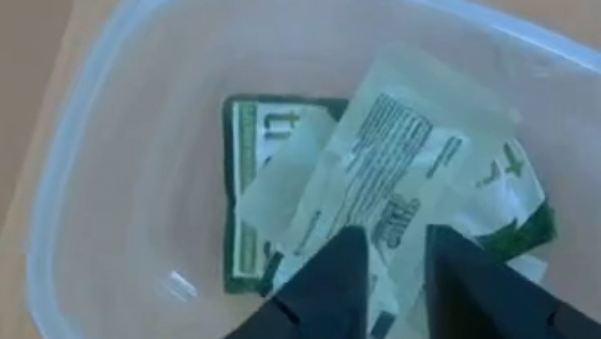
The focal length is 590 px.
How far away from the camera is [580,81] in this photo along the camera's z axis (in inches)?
5.93

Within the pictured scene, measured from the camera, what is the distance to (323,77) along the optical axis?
0.511 feet

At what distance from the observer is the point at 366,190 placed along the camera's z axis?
0.423 feet

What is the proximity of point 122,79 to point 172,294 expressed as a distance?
60 millimetres

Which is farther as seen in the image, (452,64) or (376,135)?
(452,64)

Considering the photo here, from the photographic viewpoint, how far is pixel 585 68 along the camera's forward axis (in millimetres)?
150

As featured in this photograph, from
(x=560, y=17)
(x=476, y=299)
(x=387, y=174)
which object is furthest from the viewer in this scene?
(x=560, y=17)

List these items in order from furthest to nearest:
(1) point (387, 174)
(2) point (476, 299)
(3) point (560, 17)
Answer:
(3) point (560, 17)
(1) point (387, 174)
(2) point (476, 299)

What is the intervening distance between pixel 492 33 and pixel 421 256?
0.064 m

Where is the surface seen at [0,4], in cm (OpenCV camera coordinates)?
(-8.2, -4.5, 16.3)

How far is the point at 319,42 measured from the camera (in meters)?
0.155

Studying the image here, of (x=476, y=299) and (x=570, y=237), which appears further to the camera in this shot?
(x=570, y=237)

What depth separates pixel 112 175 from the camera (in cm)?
16.2

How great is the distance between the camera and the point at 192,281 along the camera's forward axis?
0.530ft

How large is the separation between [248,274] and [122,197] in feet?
0.150

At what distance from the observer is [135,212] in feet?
0.530

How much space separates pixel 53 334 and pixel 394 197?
10.2cm

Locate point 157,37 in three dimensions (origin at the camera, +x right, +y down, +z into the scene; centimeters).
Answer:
(-3.8, -3.6, 16.0)

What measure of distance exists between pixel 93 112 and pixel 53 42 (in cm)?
2.2

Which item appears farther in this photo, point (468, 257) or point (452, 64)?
point (452, 64)

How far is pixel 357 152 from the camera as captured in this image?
130 mm

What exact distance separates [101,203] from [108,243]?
0.036 feet

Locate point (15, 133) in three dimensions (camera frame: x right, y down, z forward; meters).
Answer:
(-0.078, -0.010, 0.164)
